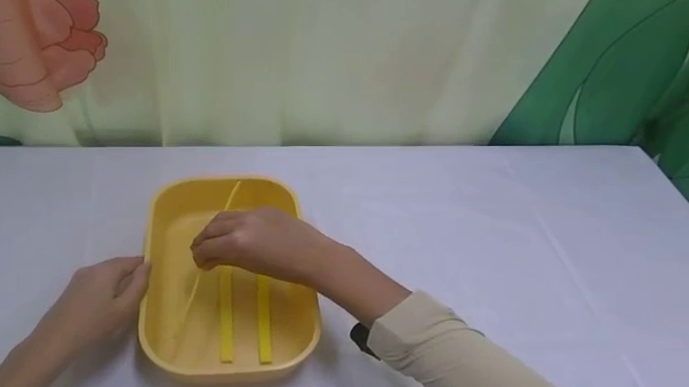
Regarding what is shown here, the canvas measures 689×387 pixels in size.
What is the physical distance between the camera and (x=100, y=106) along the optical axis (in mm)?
689

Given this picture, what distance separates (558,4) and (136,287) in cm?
58.2

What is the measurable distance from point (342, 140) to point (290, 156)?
9.1 cm

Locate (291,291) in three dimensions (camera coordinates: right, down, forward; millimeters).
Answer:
(-58, 116, 577)

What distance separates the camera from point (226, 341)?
533mm

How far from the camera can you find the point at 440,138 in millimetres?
818

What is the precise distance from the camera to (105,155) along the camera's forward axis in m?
0.693

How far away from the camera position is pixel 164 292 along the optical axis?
0.546 meters

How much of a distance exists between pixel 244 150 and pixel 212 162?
0.056 m

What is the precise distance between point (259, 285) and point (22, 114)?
0.425m

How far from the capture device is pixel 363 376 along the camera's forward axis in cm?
53.2

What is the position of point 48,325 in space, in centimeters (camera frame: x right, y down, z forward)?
(-24.3, 12.3, 41.5)

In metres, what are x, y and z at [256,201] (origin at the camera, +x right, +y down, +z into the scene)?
(-0.096, 0.010, 0.579)

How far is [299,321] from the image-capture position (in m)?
0.560

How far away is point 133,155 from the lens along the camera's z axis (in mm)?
702

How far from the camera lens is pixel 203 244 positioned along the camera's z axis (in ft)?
1.576

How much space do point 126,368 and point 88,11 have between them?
17.41 inches
